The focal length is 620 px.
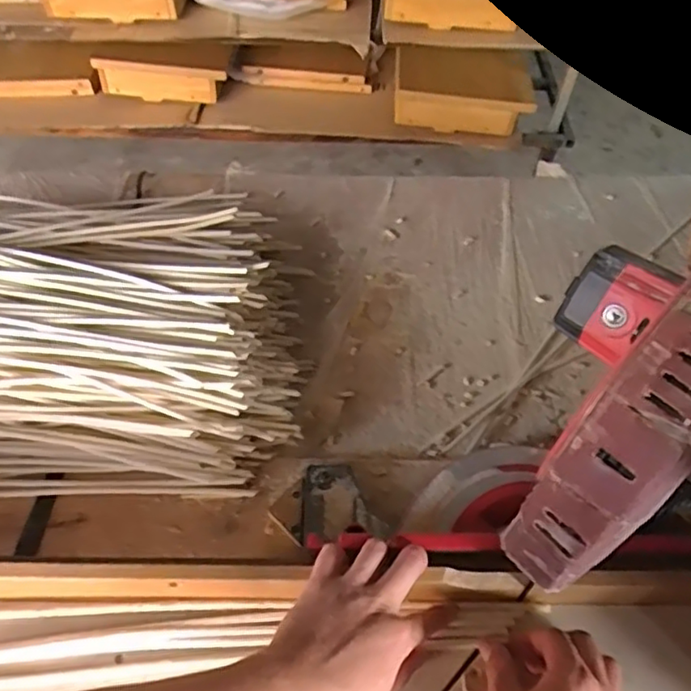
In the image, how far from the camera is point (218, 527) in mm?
669

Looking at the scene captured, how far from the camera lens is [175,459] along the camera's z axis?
68.5 cm

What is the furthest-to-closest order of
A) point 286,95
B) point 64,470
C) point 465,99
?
point 286,95 → point 465,99 → point 64,470

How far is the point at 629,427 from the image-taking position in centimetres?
27.9

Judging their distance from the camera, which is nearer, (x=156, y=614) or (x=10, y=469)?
(x=156, y=614)

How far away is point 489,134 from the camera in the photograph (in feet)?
6.16

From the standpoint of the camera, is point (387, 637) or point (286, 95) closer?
point (387, 637)

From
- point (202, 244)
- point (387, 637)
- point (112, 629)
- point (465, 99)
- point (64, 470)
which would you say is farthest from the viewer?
point (465, 99)

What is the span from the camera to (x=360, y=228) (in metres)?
1.00

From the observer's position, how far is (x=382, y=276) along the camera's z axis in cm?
93.2

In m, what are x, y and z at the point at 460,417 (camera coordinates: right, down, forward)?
(0.143, 0.090, 0.772)

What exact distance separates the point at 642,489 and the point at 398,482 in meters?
0.43

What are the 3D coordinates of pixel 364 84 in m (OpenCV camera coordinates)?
(0.061, -0.841, 2.001)

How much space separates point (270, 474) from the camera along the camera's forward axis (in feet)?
2.30

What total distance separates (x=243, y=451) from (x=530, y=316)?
453mm

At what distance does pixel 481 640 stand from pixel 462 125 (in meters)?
1.65

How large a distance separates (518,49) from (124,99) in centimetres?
116.4

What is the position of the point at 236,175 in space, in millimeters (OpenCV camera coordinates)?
(-188, -294, 1075)

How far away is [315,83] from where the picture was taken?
200.4 centimetres

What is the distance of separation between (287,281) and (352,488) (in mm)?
343

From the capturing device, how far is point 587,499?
11.46 inches

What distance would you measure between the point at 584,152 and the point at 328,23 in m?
1.30
